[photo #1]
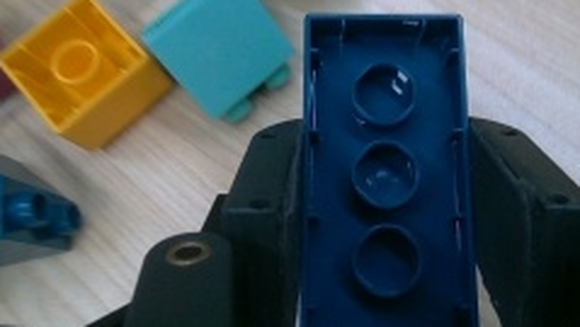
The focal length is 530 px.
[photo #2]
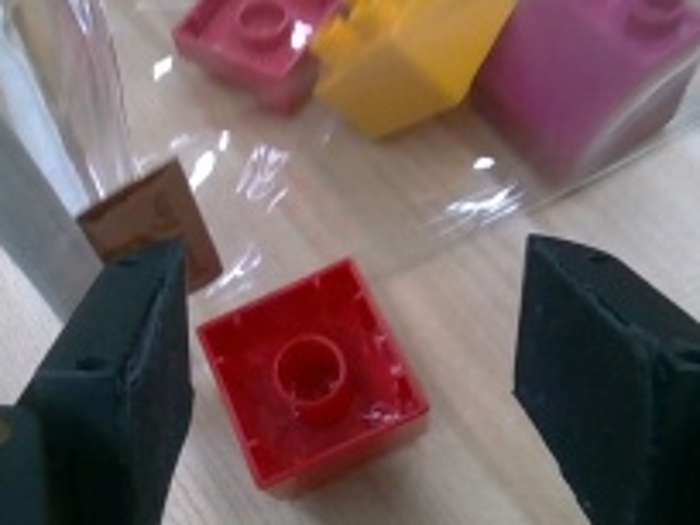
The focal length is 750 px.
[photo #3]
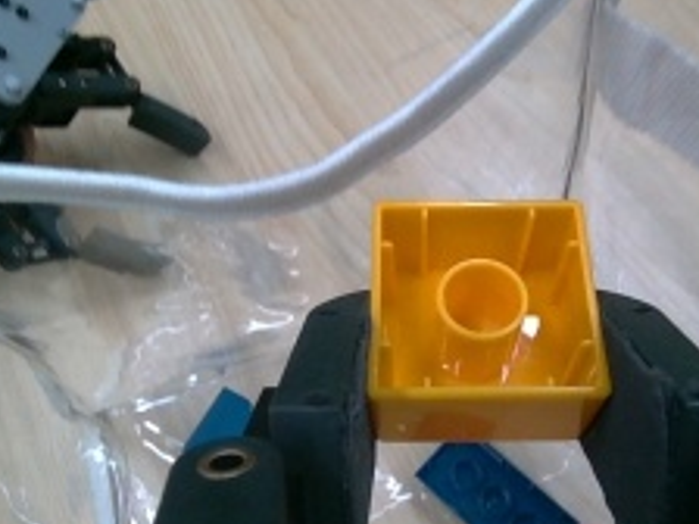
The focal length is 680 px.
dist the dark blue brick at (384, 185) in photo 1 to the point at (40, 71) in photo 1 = 111 millimetres
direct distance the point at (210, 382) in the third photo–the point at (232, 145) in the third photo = 141 millimetres
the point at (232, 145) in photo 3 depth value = 397 millimetres
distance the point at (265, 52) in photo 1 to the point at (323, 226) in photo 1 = 68 millimetres
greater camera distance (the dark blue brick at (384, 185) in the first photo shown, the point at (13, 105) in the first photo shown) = The point at (13, 105) in the first photo shown
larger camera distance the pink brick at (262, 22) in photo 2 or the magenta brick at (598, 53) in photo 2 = The pink brick
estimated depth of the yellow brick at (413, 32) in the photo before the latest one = 144 millimetres
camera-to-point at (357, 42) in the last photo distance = 422 millimetres
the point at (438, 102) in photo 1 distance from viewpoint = 105 millimetres
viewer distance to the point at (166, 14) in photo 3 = 452 millimetres
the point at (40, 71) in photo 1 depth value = 157 millimetres
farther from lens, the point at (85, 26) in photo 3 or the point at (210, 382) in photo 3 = The point at (85, 26) in photo 3
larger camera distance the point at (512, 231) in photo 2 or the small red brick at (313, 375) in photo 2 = The point at (512, 231) in photo 2
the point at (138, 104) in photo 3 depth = 367 millimetres
